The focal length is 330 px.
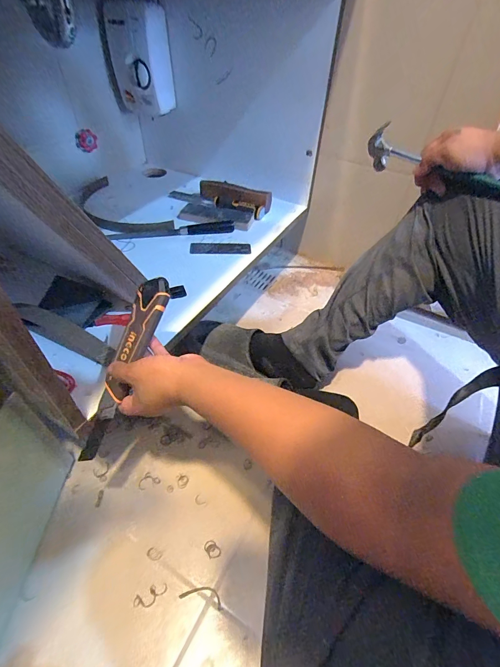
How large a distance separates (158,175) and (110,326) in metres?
0.700

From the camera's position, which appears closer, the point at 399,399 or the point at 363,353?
the point at 399,399

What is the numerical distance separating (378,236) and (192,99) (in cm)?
65.4

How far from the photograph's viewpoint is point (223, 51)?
0.763 metres

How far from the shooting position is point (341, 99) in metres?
0.723

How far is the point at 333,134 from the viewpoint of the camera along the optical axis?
0.758m

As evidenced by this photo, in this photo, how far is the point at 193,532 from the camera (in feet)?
1.613

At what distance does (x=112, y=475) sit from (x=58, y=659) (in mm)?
217

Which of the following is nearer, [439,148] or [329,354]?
[439,148]

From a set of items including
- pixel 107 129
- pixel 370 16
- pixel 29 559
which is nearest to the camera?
pixel 29 559

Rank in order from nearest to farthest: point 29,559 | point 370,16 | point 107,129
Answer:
1. point 29,559
2. point 370,16
3. point 107,129

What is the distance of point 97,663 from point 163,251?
67.0 cm

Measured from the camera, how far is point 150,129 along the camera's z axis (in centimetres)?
97.5

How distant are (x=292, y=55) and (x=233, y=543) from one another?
1.011 meters

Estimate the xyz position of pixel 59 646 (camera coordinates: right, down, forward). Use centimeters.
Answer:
(-23.5, 38.6, 40.2)

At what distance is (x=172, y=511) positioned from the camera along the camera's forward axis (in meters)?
0.511

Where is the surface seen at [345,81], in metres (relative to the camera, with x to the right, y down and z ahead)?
(0.205, -0.540, 0.699)

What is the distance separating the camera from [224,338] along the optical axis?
65.7cm

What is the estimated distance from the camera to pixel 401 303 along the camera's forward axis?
0.566 meters

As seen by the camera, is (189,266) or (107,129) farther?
(107,129)

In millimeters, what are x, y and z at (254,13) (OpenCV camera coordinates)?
(9, -633, 645)

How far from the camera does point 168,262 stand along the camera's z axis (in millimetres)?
692

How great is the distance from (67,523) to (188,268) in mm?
486
